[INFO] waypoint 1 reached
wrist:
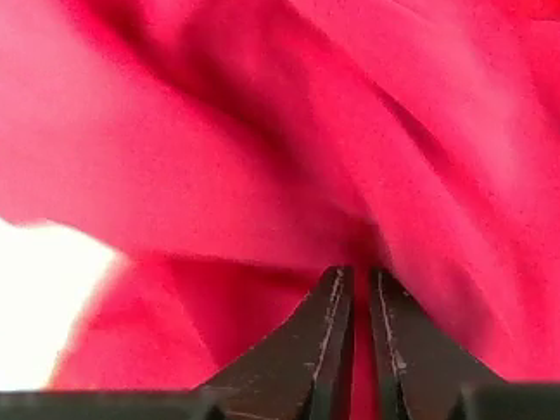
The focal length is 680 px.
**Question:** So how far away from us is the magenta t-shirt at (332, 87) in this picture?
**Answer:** 14.5 cm

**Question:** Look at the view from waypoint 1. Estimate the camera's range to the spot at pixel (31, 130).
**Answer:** 14.8 cm

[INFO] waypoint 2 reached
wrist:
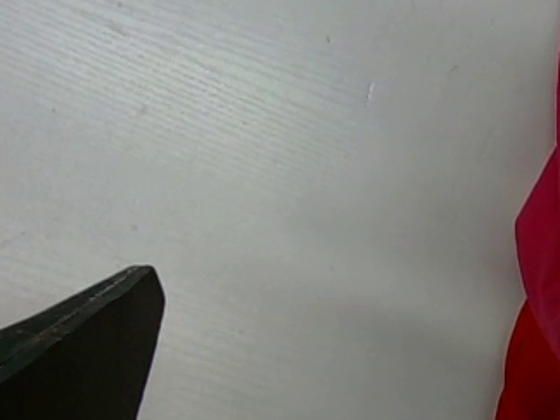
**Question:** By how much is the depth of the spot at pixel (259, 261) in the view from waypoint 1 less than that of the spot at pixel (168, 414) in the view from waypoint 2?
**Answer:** 15.2 cm

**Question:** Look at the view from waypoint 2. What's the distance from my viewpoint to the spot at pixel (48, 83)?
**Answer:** 29.7 cm

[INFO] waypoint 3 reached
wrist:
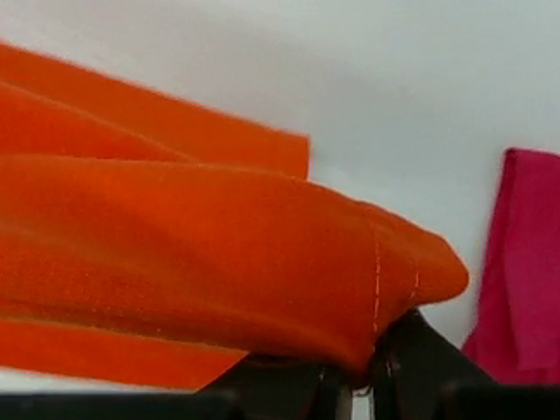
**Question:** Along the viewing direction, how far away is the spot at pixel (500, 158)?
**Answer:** 39.0 cm

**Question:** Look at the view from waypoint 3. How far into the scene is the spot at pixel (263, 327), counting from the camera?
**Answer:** 11.1 cm

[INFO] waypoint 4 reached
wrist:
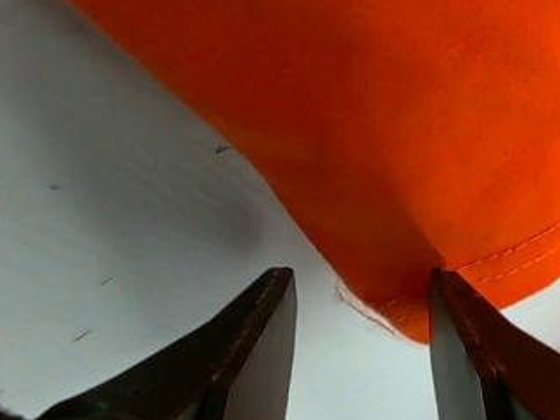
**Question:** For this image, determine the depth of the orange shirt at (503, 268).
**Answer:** 15.7 cm

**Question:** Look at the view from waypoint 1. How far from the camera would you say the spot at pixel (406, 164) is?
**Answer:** 14.2 cm

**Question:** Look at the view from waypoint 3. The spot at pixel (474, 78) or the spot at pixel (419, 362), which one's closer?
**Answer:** the spot at pixel (419, 362)

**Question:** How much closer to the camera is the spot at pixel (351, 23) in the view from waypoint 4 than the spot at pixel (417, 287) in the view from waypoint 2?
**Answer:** 19.2 cm

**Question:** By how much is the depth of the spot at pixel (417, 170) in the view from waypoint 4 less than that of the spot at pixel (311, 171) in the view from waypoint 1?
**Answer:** 2.5 cm

